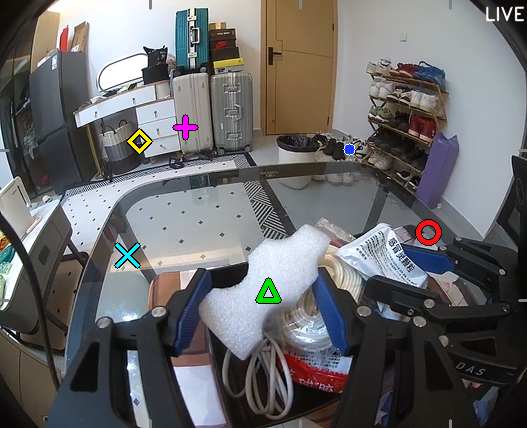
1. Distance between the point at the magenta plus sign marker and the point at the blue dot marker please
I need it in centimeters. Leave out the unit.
153.1
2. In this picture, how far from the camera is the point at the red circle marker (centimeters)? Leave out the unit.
29.2
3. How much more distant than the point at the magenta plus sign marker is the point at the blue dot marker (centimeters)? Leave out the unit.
30.1
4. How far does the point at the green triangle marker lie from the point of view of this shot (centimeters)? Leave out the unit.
10.1
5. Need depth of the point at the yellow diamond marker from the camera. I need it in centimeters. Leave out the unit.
155.4
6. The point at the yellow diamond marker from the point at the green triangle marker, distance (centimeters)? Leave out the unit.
201.6
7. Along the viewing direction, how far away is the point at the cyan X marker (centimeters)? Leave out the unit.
25.0
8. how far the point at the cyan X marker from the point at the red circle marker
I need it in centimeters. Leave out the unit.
52.4
